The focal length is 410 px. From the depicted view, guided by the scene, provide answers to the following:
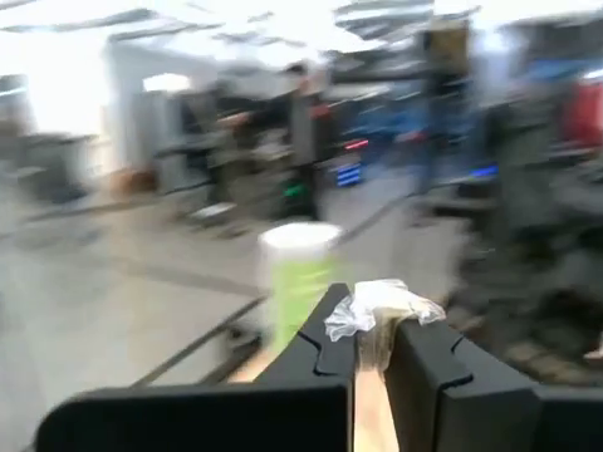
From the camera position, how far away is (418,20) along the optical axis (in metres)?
5.014

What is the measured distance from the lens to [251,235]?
4.585m

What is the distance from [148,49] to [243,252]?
9.664 ft

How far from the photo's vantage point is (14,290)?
125.23 inches

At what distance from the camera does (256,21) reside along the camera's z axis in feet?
16.774

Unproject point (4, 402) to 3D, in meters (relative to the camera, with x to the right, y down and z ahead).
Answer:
(-1.350, 0.806, 1.937)

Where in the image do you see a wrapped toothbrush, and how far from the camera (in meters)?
(381, 309), 0.090 meters

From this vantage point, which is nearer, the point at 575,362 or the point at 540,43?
the point at 575,362

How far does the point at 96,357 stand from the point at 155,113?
12.213 feet

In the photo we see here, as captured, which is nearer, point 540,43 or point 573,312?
point 573,312

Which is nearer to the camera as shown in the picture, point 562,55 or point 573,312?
point 573,312

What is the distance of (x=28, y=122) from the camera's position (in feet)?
15.730

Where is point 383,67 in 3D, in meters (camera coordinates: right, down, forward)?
(1.059, -2.030, 5.142)

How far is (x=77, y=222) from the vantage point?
5.058 m

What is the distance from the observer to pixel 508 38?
4025mm

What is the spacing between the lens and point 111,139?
5269mm

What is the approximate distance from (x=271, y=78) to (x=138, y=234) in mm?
2505

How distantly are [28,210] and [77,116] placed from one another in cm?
122.9
